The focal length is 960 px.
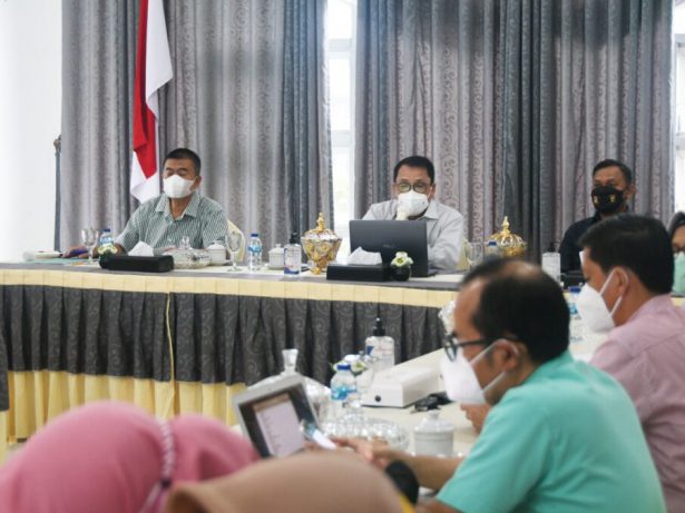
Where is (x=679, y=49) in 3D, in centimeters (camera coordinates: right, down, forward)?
(192, -118, 543)

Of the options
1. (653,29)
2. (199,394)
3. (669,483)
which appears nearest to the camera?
(669,483)

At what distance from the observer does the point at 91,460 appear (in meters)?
0.84

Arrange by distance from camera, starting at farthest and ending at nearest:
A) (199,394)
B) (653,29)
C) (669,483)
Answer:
(653,29), (199,394), (669,483)

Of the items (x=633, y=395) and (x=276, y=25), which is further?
(x=276, y=25)

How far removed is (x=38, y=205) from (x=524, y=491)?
594 centimetres

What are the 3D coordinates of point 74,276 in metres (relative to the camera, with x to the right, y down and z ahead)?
(-1.24, 0.09, 4.41)

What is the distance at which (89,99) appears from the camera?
21.0 feet

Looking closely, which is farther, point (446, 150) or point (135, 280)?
point (446, 150)

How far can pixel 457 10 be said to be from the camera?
5689 mm

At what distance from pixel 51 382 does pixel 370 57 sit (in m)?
2.70

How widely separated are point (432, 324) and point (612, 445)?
2.48m

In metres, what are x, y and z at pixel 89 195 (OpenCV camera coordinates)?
(-1.70, -0.41, 6.42)

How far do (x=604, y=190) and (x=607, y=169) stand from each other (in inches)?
4.3

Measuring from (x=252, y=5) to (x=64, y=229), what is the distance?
1.97 m

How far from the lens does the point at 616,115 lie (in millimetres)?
5389

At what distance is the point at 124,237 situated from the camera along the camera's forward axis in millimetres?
5225

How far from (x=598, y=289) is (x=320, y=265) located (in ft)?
8.40

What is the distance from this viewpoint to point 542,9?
537cm

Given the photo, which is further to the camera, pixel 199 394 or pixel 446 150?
pixel 446 150

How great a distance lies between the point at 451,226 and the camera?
482 centimetres

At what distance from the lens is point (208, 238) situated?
5120mm

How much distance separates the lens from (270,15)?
6027 mm
